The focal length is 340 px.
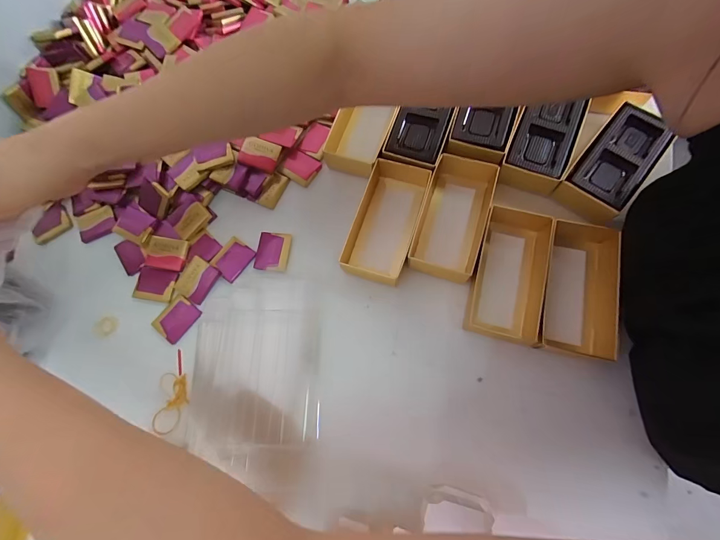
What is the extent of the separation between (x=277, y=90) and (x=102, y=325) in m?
0.282

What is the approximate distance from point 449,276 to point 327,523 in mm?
231

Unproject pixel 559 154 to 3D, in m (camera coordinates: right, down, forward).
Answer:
(0.191, -0.111, 0.322)

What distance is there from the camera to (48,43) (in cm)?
37.5

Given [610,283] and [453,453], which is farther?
[610,283]

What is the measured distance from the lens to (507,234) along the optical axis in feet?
1.085

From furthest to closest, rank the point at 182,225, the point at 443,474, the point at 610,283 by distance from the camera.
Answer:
the point at 182,225 > the point at 610,283 > the point at 443,474

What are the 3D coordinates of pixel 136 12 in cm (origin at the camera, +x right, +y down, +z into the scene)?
(-27.2, -31.4, 40.9)

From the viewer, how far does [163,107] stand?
254mm

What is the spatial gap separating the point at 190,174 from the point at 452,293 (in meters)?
0.291

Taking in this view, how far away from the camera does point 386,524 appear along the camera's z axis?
0.850 ft

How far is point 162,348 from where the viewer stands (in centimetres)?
32.5

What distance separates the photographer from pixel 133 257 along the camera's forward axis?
0.350 meters

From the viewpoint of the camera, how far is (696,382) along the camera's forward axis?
0.267m

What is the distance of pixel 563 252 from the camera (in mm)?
323

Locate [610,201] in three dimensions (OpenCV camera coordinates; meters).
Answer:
(0.228, -0.062, 0.306)

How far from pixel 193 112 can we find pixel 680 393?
446 mm

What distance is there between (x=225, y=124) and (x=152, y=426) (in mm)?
273

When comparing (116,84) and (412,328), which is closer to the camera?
(412,328)

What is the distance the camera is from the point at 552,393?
0.292 m

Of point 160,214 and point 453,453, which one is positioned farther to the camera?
point 160,214

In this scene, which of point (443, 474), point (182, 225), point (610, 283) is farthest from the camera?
point (182, 225)

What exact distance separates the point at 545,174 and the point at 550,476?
0.261 metres
